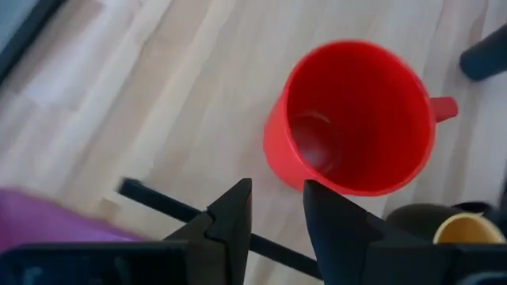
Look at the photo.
camera range to the purple cloth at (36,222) (cm) ... 30
sideways alignment to the purple cloth (cm) ... left 27
